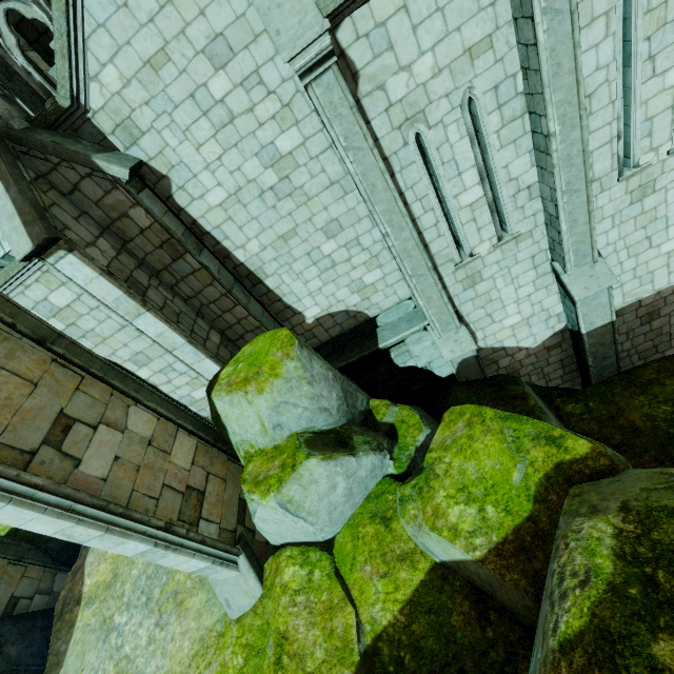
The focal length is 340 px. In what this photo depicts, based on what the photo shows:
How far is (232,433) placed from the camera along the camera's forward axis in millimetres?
5969

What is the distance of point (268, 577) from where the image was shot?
18.4 ft

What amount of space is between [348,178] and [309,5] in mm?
2947

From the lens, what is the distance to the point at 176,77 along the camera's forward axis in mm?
5777

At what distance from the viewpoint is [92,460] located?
14.1ft

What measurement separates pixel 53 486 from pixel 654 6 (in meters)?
10.4

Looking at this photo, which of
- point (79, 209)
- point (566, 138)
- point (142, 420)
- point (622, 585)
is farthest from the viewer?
point (79, 209)

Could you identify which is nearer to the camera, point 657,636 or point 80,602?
point 657,636

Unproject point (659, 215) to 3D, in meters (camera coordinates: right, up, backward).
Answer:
(7.01, 2.64, -7.32)

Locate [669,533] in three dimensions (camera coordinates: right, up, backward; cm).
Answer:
(282, -167, -286)

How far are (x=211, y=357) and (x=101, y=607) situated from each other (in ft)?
20.4

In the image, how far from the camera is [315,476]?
531 centimetres

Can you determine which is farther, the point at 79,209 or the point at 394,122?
the point at 79,209

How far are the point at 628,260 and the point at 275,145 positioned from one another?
8.37 m

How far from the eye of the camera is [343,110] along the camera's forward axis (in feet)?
16.5

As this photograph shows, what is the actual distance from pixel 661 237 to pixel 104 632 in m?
15.0

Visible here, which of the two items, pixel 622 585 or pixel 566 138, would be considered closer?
pixel 622 585

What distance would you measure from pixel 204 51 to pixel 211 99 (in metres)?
0.66

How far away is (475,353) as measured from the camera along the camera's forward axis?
27.1 ft

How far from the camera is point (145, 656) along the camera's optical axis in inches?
249

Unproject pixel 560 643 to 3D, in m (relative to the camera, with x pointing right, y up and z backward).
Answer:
(1.76, -2.41, -2.65)

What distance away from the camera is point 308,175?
702 cm

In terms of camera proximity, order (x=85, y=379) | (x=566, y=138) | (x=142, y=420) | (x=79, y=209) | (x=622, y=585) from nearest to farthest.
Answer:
(x=622, y=585), (x=85, y=379), (x=142, y=420), (x=566, y=138), (x=79, y=209)
